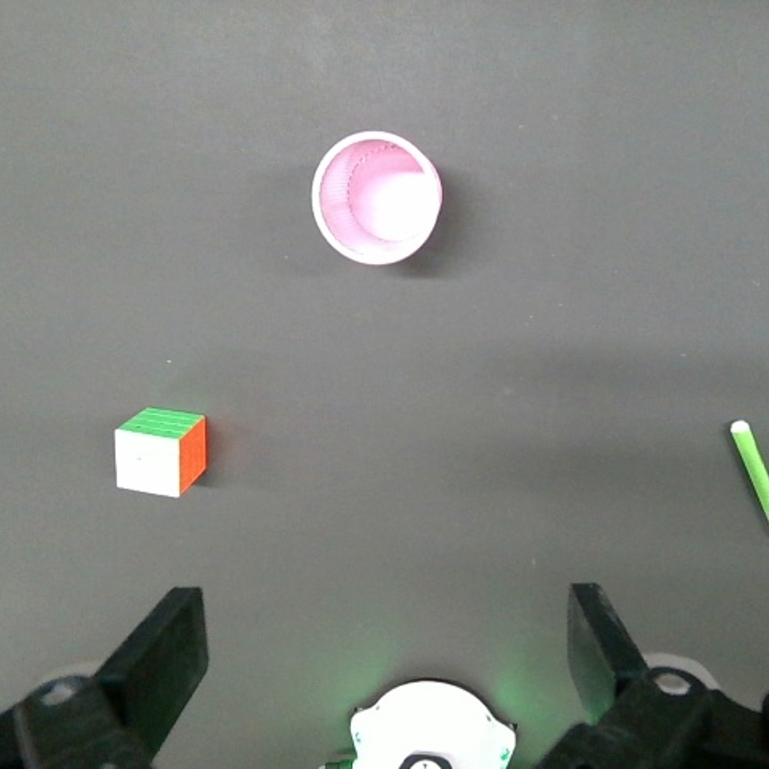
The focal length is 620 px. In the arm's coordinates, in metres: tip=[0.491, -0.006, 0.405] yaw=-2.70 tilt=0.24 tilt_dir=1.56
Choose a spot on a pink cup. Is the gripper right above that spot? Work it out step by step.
Pink cup: at (375, 183)
Going straight down, the gripper lands at: (463, 323)
Offset right in the picture: about -0.072 m
Offset up in the picture: about 0.121 m
Picture right, in the arm's axes = (cos(yaw), sin(yaw)) = (cos(-2.70), sin(-2.70)) = (-0.904, -0.427)
Picture up, in the arm's axes = (-sin(yaw), cos(yaw)) = (0.427, -0.904)
Move = offset right * picture right + offset up * picture up = -0.072 * (-0.904, -0.427) + 0.121 * (0.427, -0.904) = (0.117, -0.079) m
Target = tip + move = (0.491, -0.006) + (0.117, -0.079) = (0.608, -0.085) m
Distance to move = sqrt(0.117^2 + (-0.079)^2) = 0.141 m
Lined up (within 0.02 m)? 0.141 >= 0.02, so no
